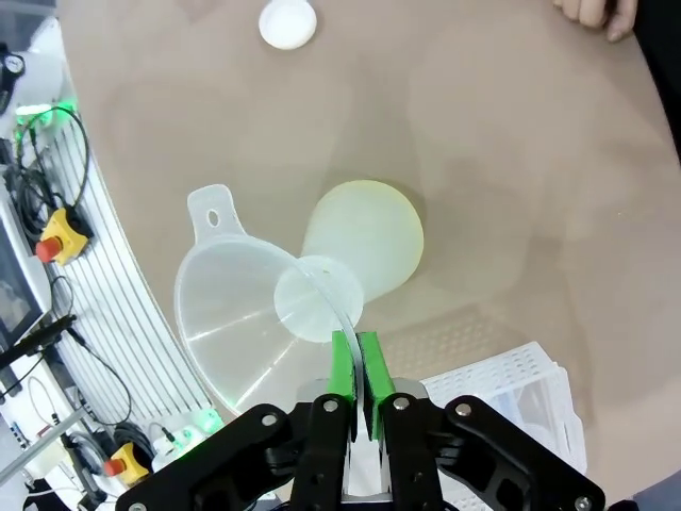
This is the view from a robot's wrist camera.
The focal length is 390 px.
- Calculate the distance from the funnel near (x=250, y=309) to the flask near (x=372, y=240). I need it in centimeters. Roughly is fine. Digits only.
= 18
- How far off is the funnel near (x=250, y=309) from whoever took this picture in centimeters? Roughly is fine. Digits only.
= 18
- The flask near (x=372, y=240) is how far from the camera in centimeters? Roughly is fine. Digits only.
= 34
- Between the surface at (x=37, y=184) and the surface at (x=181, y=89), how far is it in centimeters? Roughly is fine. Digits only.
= 47
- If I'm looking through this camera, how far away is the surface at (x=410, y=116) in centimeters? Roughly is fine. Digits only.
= 32
